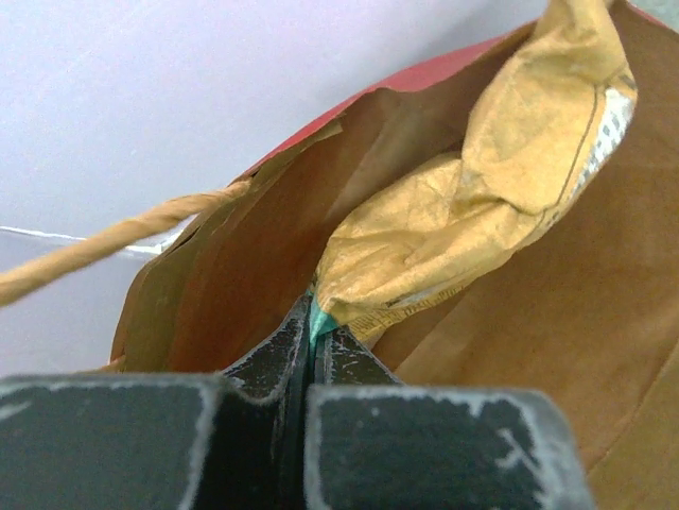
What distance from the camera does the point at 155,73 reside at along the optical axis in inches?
11.17

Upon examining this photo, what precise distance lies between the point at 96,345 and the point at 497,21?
486 mm

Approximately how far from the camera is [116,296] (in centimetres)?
47.0

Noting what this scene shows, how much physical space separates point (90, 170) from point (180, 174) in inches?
3.14

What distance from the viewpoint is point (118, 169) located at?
0.368 m

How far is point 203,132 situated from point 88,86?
0.098 metres

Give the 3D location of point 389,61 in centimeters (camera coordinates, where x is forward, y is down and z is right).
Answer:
(35.3, -16.8, 4.4)

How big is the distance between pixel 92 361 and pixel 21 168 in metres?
0.195

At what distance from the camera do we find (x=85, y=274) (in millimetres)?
446

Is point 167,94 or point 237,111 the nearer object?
point 167,94

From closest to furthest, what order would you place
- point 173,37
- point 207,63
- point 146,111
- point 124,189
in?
point 173,37 < point 207,63 < point 146,111 < point 124,189

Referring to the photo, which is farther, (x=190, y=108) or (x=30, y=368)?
(x=30, y=368)

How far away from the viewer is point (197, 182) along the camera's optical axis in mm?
434

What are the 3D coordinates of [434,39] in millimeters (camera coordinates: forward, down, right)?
(345, -182, 81)

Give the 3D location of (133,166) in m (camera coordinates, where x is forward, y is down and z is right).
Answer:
(0.372, -0.082, -0.185)

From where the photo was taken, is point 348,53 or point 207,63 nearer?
point 207,63

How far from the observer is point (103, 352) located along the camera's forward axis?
16.79 inches

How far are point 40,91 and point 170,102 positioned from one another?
0.081 m

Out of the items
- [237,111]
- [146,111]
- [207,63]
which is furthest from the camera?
[237,111]

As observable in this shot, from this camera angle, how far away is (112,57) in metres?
0.261

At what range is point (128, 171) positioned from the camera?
1.236 ft

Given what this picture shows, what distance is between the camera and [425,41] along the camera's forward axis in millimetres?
345

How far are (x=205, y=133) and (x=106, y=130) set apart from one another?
77 mm
